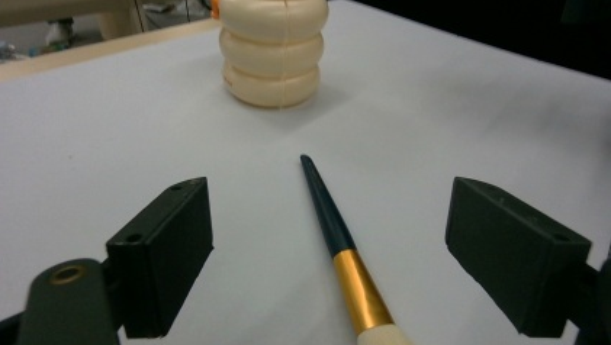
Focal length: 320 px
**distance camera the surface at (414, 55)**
45.8 cm.

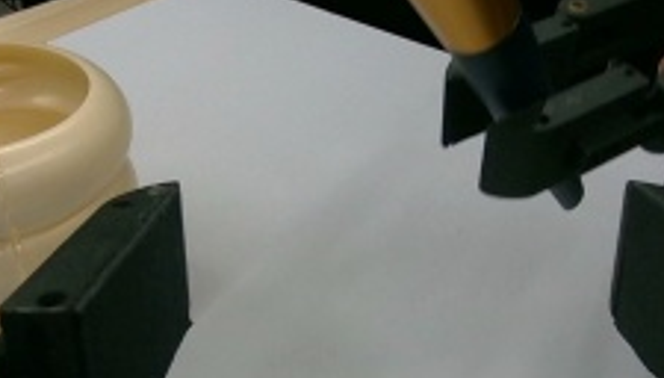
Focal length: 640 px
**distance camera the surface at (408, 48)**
53.2 cm.

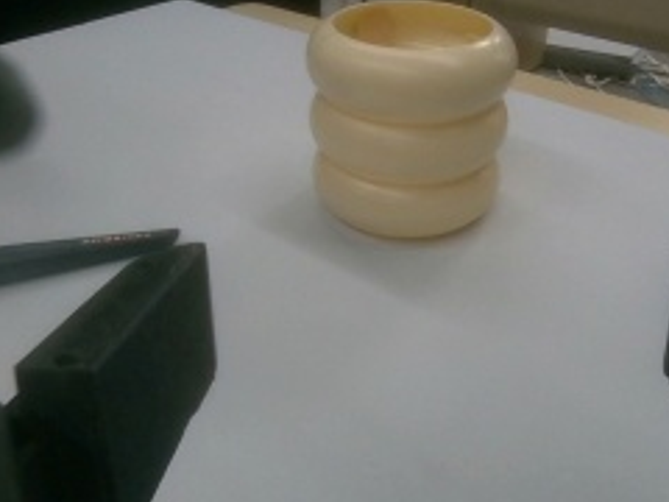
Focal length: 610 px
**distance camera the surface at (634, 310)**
26.7 cm.

